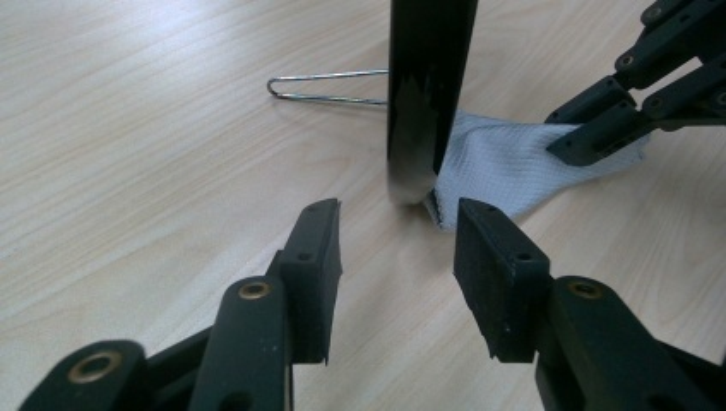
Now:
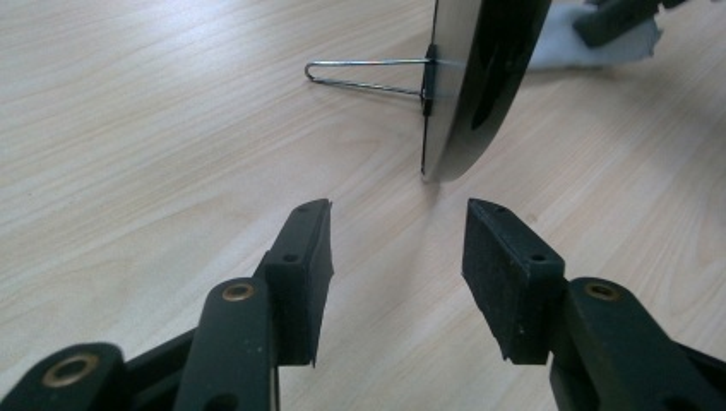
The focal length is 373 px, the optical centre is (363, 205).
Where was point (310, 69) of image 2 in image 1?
[273, 85]
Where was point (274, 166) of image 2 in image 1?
[238, 193]
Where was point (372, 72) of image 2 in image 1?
[340, 84]
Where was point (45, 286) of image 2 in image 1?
out of view
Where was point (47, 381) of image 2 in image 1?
on the gripper
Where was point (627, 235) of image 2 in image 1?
[612, 241]
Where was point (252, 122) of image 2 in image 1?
[213, 146]
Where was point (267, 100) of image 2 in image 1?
[229, 121]
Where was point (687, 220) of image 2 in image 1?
[673, 220]
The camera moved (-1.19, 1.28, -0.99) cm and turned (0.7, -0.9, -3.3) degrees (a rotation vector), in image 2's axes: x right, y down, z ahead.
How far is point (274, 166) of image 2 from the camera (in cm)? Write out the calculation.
Match in image 1: (238, 193)
Lens distortion: small
Without the rotation = (238, 193) rotated by (-0.7, 0.9, 3.3) degrees = (245, 191)
Disparity in x = 245 - 274 = -29 px
Pixels from centre = 245 - 363 = -118 px
Depth = (focal length · move right - pixels from centre · move ahead) / disparity = (373 · (-1.19) - (-118) · (-0.99)) / (-29) = (-443.87 - 116.82) / (-29) = -560.69 / (-29) = 19.3 cm
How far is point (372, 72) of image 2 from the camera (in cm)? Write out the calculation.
Match in image 1: (340, 84)
Lens distortion: small
Without the rotation = (340, 84) rotated by (-0.7, 0.9, 3.3) degrees = (353, 88)
Disparity in x = 353 - 372 = -19 px
Pixels from centre = 353 - 363 = -10 px
Depth = (focal length · move right - pixels from centre · move ahead) / disparity = (373 · (-1.19) - (-10) · (-0.99)) / (-19) = (-443.87 - 9.9) / (-19) = -453.77 / (-19) = 23.9 cm
